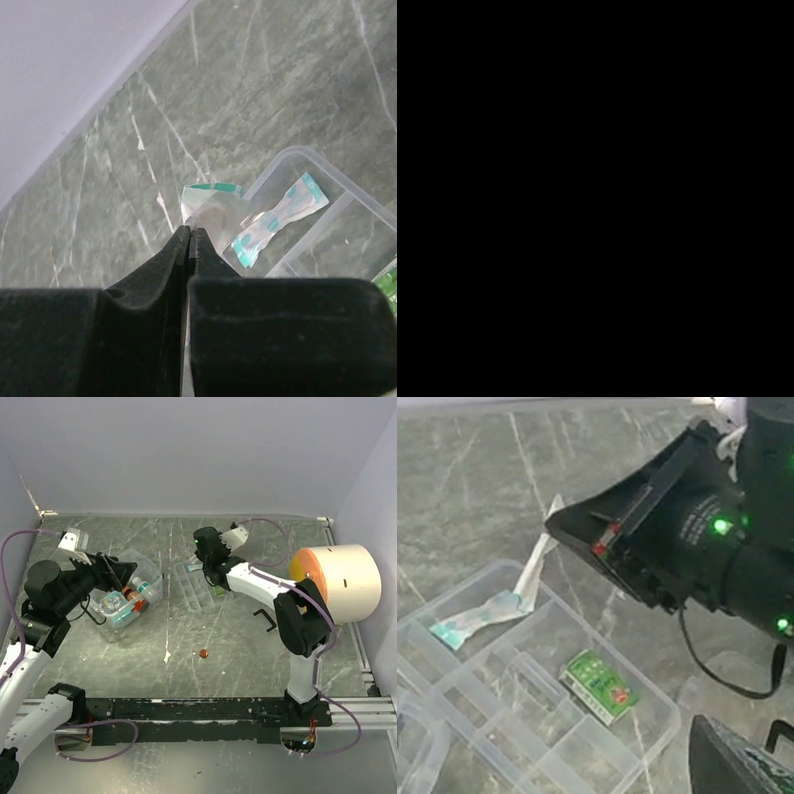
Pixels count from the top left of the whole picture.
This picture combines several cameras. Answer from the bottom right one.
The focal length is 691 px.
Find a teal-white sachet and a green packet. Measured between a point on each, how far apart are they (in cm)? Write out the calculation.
Teal-white sachet: at (482, 619), depth ≈ 56.8 cm
Green packet: at (601, 687), depth ≈ 57.2 cm
Difference across the image ≈ 11.4 cm
Depth difference = 57.2 - 56.8 = 0.4 cm
Total distance = √(difference across the image² + depth difference²) = √(11.4² + 0.4²) = 11.4 cm
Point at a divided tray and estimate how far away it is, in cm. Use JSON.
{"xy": [534, 733], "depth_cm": 52.6}
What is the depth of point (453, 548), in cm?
60.4
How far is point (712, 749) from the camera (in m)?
0.13
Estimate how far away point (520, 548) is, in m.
0.64
